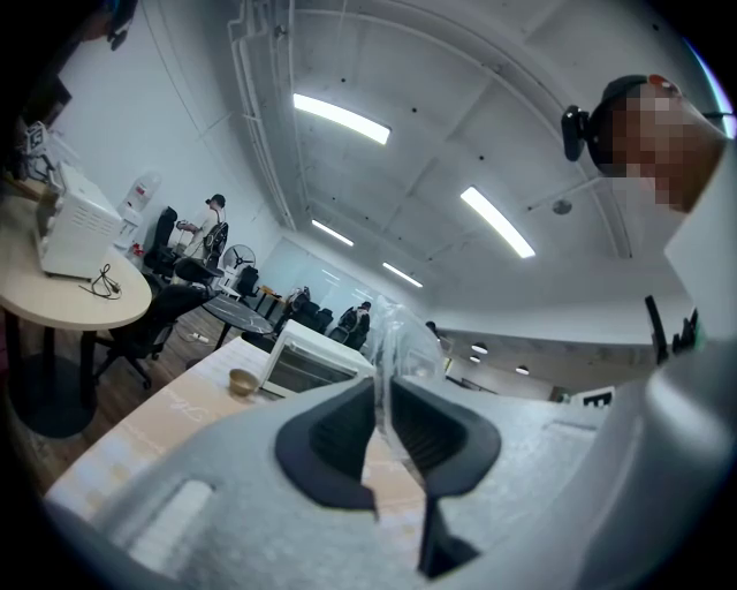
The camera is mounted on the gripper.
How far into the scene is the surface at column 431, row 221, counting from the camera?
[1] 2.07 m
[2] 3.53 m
[2]
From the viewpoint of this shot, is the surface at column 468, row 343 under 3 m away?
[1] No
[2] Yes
[1]
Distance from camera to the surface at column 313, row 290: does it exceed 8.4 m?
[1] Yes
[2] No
[2]
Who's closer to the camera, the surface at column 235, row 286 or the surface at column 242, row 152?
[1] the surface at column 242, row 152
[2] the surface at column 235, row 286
[1]
